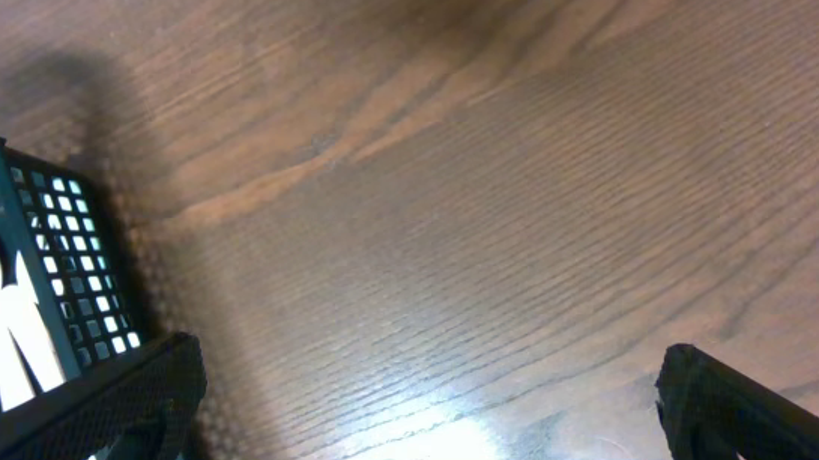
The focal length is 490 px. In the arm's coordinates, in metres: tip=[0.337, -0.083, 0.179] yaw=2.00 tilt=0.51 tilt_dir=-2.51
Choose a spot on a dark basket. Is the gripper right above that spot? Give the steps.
Dark basket: at (35, 205)
Where the gripper would land: (464, 280)
Error right in the image ~ -0.218 m
Error up in the image ~ 0.041 m
Image right, in the arm's axes = (cos(yaw), sin(yaw)) = (cos(2.00), sin(2.00)) = (-0.416, 0.909)
Image up, in the arm's axes = (-sin(yaw), cos(yaw)) = (-0.909, -0.416)
Move = error right * image right + error up * image up = -0.218 * (-0.416, 0.909) + 0.041 * (-0.909, -0.416) = (0.053, -0.215) m
Goal = tip + move = (0.337, -0.083) + (0.053, -0.215) = (0.390, -0.298) m
Length of the move = sqrt(0.053**2 + (-0.215)**2) = 0.221 m
Lined up (within 0.02 m)? 0.221 >= 0.02, so no
